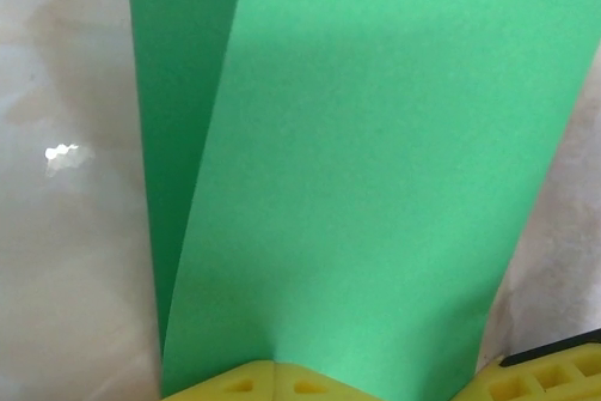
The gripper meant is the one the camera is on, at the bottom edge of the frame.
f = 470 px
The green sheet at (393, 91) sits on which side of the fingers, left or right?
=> right
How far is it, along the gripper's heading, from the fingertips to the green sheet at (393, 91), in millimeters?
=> 15 millimeters
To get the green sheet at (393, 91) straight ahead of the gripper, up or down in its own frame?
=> up
